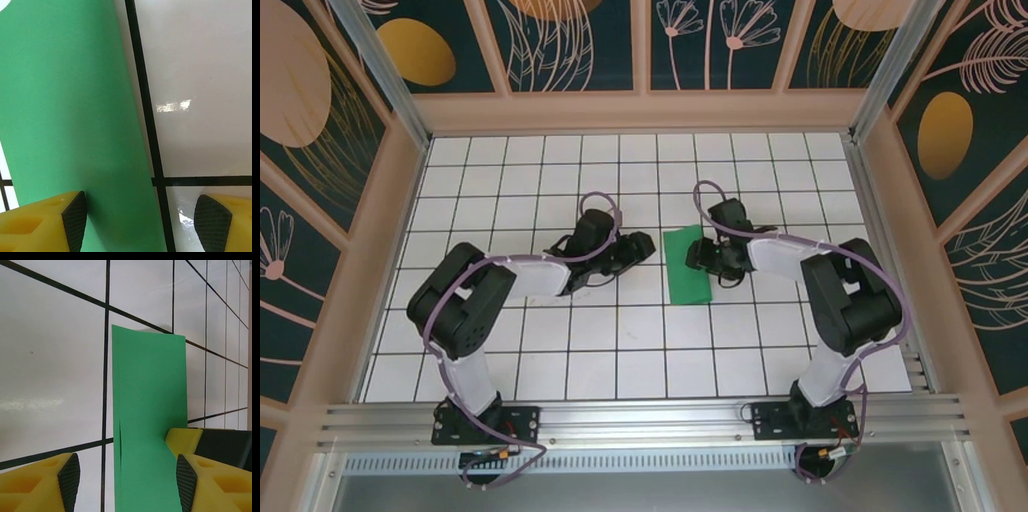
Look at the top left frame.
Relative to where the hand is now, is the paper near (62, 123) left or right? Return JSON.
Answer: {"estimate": "left"}
